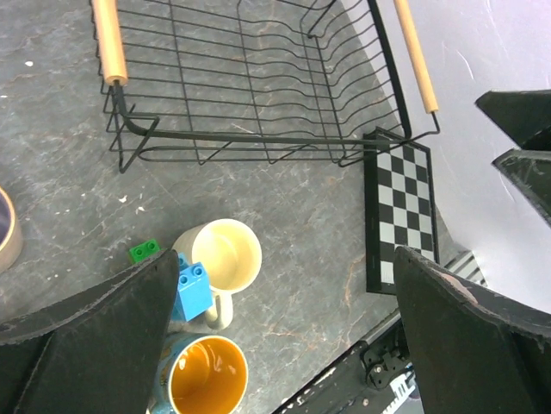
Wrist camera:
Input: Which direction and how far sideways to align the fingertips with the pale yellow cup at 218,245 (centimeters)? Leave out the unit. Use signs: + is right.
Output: -9.6
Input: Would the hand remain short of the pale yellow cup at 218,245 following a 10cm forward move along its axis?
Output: yes
